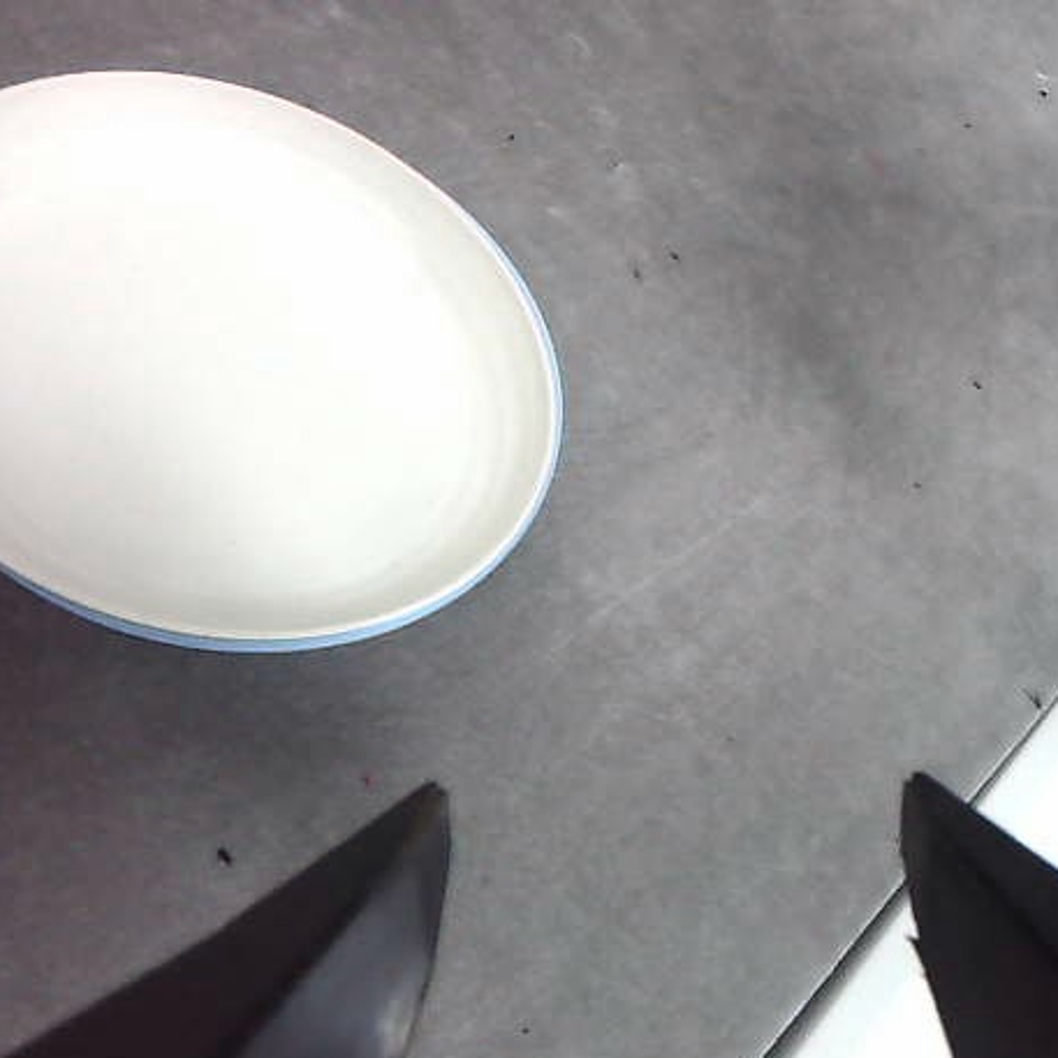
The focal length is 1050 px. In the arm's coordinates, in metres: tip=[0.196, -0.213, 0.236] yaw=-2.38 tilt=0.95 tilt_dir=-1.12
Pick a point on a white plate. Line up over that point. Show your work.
White plate: pixel (211, 348)
Spot straight below the gripper: (386, 1028)
Gap right in the image ≈ -0.082 m
Gap up in the image ≈ 0.179 m
Image right, in the arm's axes = (cos(yaw), sin(yaw)) = (cos(-2.38), sin(-2.38)) = (-0.724, -0.690)
Image up, in the arm's axes = (-sin(yaw), cos(yaw)) = (0.690, -0.724)
Move = gap right × image right + gap up × image up = -0.082 × (-0.724, -0.690) + 0.179 × (0.690, -0.724) = (0.183, -0.073) m
Goal = tip + move = (0.196, -0.213) + (0.183, -0.073) = (0.379, -0.286) m
Length of the move = √(0.183² + (-0.073)²) = 0.197 m
Lined up before the move (within 0.02 m)? 0.197 ≥ 0.02, so no
